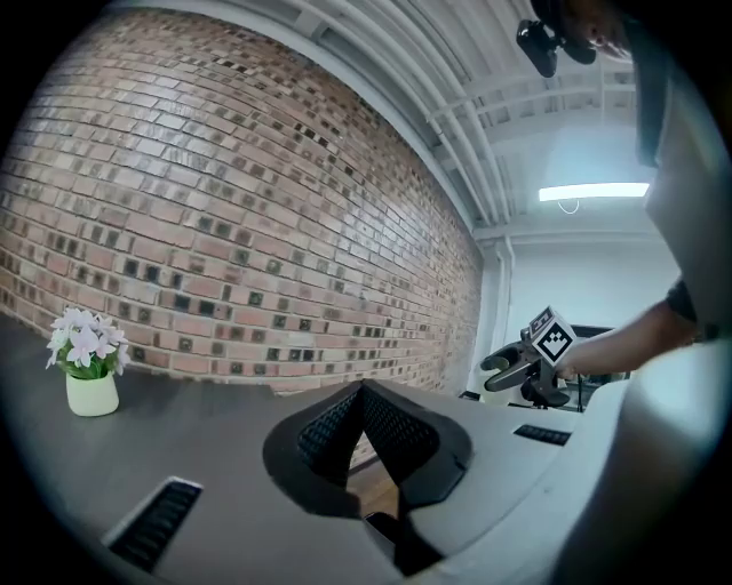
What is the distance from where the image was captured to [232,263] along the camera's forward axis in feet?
1.50

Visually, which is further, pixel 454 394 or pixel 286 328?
pixel 454 394

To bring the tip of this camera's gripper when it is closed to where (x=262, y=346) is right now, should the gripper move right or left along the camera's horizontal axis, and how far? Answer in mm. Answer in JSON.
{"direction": "left", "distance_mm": 362}

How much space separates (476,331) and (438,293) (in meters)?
1.73

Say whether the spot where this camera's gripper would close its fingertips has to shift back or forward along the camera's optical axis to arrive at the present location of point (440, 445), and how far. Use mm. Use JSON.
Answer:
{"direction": "back", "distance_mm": 68}

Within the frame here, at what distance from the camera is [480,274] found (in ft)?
8.28

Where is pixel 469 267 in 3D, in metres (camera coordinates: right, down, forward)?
(1.353, -0.303, 2.049)

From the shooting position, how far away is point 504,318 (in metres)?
2.06

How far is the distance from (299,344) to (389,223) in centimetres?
77.4

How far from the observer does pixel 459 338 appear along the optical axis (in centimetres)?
187.4

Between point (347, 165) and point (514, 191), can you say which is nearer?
point (347, 165)

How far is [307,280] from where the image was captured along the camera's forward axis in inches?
24.89

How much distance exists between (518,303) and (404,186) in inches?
93.63

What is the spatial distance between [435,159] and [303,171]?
146.3 cm

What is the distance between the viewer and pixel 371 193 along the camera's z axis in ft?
2.73

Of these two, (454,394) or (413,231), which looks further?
(454,394)

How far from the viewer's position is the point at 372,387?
0.320ft

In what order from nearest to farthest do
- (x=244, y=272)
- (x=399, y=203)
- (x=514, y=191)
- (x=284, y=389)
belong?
(x=244, y=272) → (x=284, y=389) → (x=399, y=203) → (x=514, y=191)

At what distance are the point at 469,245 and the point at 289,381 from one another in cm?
241.0

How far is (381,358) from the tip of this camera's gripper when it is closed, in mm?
894

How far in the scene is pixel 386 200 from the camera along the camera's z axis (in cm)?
91.3

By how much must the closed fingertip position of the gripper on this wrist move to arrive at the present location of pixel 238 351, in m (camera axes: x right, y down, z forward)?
(-0.422, 0.144, 0.362)

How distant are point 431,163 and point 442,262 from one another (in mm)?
909

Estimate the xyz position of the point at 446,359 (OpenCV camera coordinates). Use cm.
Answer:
(84.1, 71.3, 163.4)

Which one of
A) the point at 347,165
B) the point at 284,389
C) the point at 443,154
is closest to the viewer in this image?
the point at 284,389

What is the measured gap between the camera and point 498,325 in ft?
6.93

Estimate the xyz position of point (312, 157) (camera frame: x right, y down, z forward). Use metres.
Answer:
(-0.223, -0.567, 0.605)
